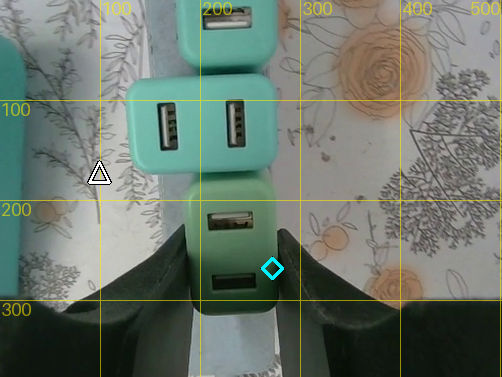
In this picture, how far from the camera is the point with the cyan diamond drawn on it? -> Approx. 114 mm
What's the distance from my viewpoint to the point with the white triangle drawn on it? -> Approx. 180 mm
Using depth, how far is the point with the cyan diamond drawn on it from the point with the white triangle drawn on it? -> Approx. 104 mm
